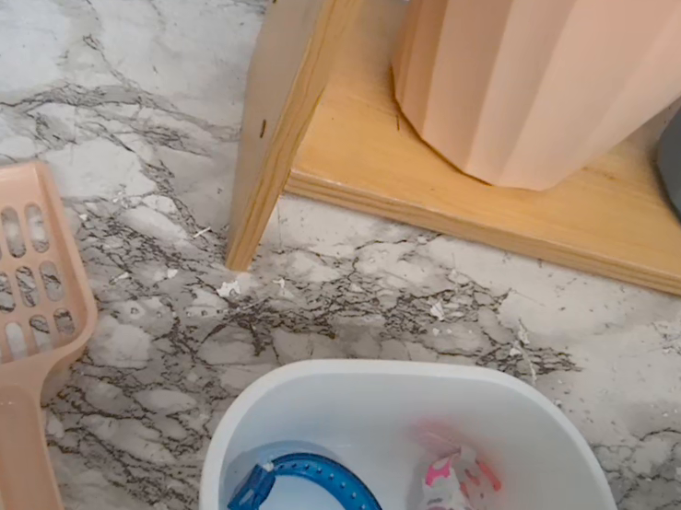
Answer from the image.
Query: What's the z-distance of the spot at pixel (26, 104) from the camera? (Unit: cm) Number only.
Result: 32.7
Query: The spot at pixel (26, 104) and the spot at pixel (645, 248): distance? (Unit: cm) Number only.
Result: 33.4
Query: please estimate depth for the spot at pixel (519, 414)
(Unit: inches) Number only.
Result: 10.7
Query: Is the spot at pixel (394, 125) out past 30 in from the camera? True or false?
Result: false
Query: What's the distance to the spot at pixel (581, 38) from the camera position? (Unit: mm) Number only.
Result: 231
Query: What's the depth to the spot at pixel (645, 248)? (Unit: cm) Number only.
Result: 33.0
